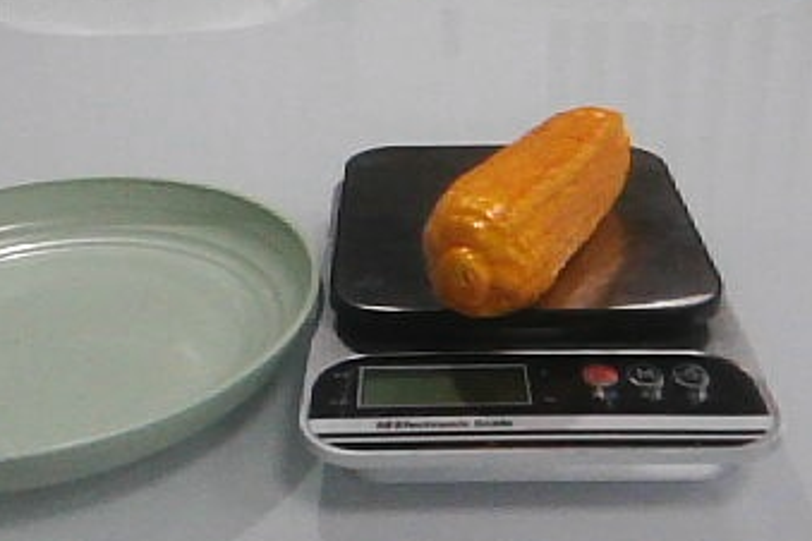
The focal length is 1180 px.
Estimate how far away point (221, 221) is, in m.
0.494
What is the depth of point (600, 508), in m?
0.362
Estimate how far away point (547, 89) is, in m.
0.722
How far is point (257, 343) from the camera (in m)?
0.435
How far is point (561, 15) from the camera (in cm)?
86.7
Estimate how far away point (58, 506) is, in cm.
36.5
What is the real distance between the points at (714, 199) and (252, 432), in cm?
26.9
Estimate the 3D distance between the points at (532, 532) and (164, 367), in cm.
14.7
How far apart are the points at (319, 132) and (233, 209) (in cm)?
17.3
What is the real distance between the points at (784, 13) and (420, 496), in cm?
60.0
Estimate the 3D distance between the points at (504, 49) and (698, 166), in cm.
22.7
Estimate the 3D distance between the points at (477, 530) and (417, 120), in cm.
35.2
